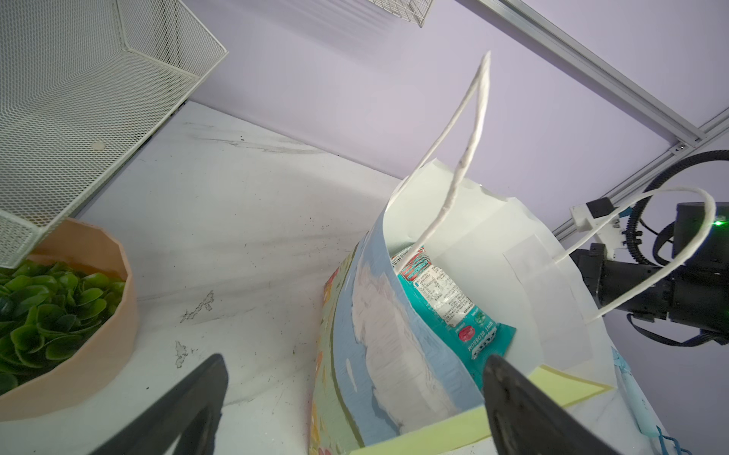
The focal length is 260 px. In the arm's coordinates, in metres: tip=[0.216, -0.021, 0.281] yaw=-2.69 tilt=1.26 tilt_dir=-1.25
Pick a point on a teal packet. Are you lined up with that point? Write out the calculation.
Teal packet: at (469, 332)
Going straight down, the gripper lands at: (260, 445)
Gap right in the picture ≈ 0.165 m
Gap up in the picture ≈ 0.075 m
Picture right, in the arm's axes = (cos(yaw), sin(yaw)) = (cos(-2.69), sin(-2.69)) = (-0.900, -0.436)
Picture up, in the arm's axes = (-sin(yaw), cos(yaw)) = (0.436, -0.900)
Move = gap right × picture right + gap up × picture up = 0.165 × (-0.900, -0.436) + 0.075 × (0.436, -0.900) = (-0.116, -0.139) m
New position = tip + move = (0.216, -0.021) + (-0.116, -0.139) = (0.100, -0.160) m
Length of the move = √((-0.116)² + (-0.139)²) = 0.181 m
Lined up (within 0.02 m)? 0.181 ≥ 0.02, so no
